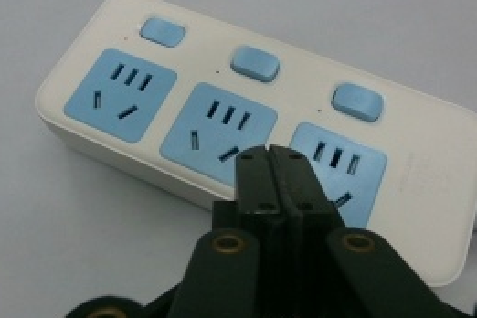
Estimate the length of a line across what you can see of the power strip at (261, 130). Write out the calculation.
Actual span ≈ 16.6 cm
Edges: (58, 61), (475, 204)
Apparent span = √((475 - 58)² + (204 - 61)²) = 441 px
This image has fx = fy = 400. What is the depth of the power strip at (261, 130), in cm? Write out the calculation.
Distance from the camera = focal length · actual span / apparent span = 400 · 16.6 / 441 = 15.1 cm
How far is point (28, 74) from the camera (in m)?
0.19
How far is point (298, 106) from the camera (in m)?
0.15
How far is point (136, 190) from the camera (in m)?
0.17
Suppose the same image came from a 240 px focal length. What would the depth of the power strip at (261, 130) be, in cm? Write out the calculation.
Distance from the camera = focal length · actual span / apparent span = 240 · 16.6 / 441 = 9.0 cm
